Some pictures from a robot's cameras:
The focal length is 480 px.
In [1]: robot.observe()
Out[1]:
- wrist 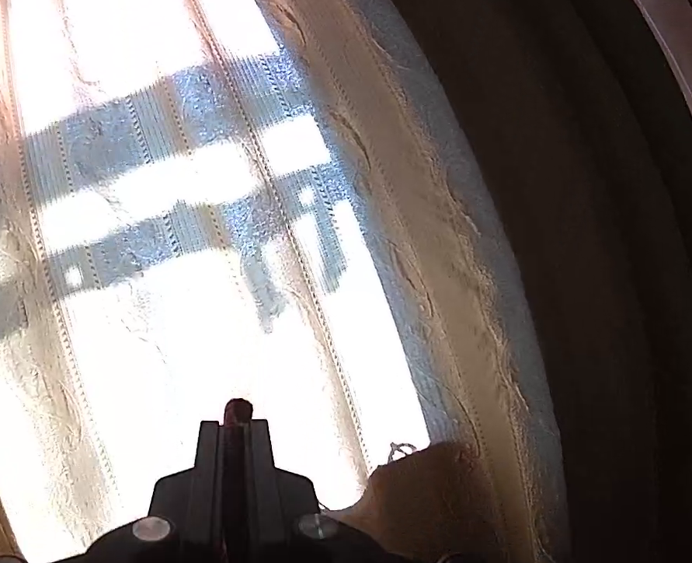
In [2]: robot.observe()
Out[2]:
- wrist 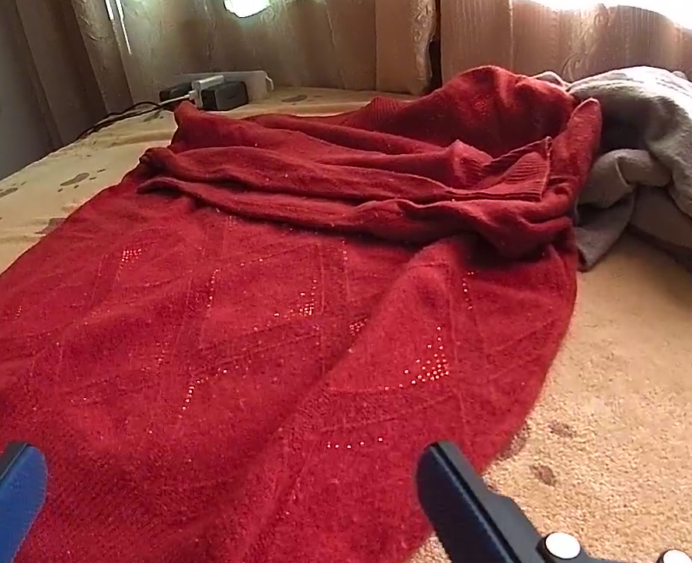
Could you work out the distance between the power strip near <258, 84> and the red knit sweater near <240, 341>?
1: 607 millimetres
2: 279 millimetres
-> 1
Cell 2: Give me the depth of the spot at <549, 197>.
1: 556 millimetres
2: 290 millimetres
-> 2
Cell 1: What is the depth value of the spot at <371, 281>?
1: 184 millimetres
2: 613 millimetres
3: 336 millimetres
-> 2
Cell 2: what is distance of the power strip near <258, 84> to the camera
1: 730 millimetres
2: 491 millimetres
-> 1
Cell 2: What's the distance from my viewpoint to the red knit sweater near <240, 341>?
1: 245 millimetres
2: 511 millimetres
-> 1
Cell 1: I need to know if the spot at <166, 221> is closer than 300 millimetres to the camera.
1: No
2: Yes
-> 1
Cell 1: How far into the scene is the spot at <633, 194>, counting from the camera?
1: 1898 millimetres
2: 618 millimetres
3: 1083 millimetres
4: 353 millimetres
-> 2
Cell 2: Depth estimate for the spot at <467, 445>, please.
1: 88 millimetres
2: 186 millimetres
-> 2
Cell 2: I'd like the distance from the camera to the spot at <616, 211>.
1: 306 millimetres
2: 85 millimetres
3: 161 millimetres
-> 1
